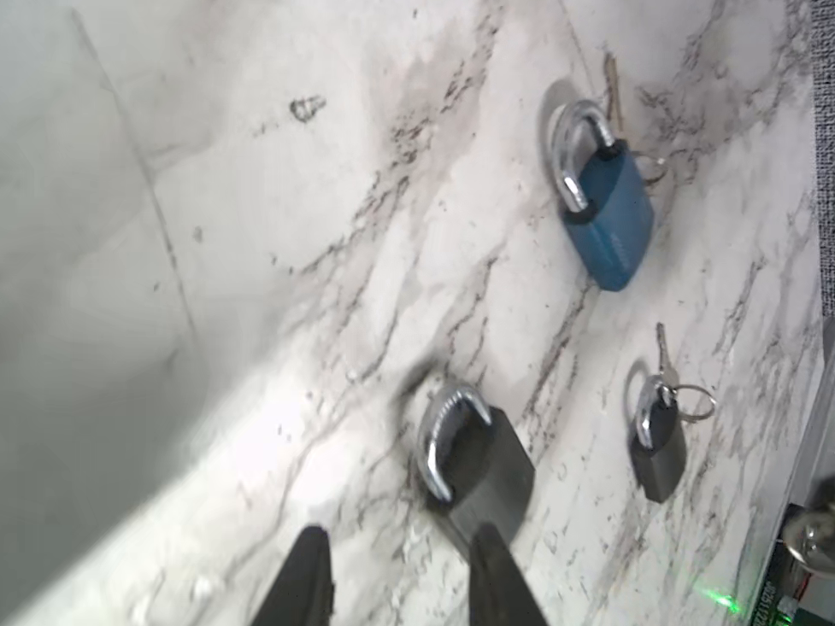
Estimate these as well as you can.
From the small blue padlock at (x=603, y=194) to the small black padlock at (x=655, y=429): what is the 3D move in camera-relative left/right, up/down and forward/back? Right by 0.042m / down by 0.090m / forward by 0.057m
Determine whether the grey padlock at (x=472, y=454) lies to the left or right of the gripper fingers in image coordinates. Right
Which way does the small blue padlock at (x=603, y=194) have to go in the picture to reach the grey padlock at (x=472, y=454)? Up or down? Down
